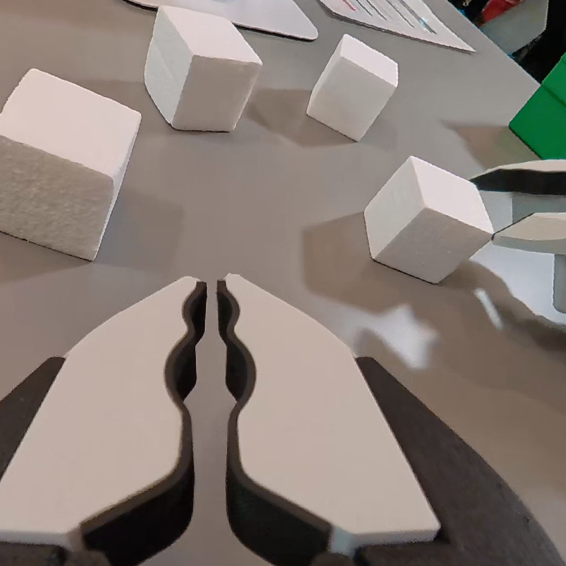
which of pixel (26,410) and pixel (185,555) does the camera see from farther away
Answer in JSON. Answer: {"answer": "pixel (185,555)"}
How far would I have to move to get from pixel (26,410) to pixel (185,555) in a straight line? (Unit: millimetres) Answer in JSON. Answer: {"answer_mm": 103}
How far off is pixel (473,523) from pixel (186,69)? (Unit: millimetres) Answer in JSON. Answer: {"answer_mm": 265}
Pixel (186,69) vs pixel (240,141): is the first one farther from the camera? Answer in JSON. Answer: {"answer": false}
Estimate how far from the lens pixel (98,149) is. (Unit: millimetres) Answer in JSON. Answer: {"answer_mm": 177}
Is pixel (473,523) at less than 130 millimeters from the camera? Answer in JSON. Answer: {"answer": true}
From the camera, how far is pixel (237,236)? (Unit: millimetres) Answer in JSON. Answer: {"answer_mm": 264}
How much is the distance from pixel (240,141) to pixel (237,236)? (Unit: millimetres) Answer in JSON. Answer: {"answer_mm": 92}
